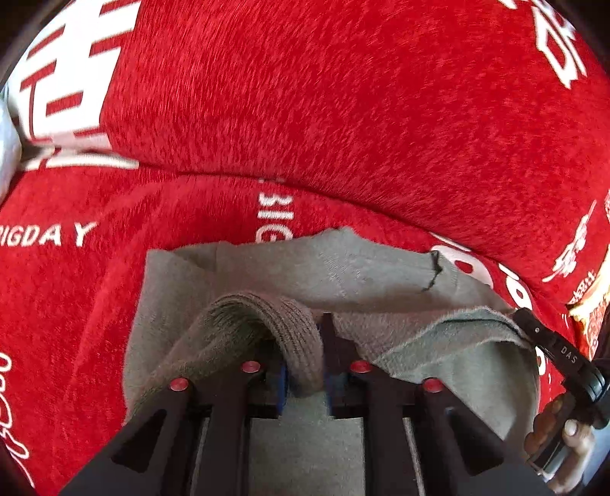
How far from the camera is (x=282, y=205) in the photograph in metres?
0.22

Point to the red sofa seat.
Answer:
(95,305)

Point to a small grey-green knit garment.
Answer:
[267,267]

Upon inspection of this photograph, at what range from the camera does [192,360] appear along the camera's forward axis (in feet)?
0.33

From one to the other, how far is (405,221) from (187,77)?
10.41 inches

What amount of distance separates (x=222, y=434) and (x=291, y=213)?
19.5 cm

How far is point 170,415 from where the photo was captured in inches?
1.96

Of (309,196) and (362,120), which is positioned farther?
(309,196)

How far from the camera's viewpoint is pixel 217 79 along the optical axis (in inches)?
5.03

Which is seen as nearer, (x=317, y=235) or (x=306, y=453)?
(x=306, y=453)

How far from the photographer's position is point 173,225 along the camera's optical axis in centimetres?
18.9

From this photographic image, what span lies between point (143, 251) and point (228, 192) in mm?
100

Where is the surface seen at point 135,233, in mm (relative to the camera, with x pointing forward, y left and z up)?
(178, 163, 25)

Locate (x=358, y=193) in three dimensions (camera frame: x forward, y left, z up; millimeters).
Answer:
(219, -50, 65)

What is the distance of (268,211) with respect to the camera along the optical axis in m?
0.21

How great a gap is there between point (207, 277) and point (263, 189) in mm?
120

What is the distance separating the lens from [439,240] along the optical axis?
0.907 ft

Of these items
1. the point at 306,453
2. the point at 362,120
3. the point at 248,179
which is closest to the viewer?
the point at 306,453

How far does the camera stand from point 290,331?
94mm
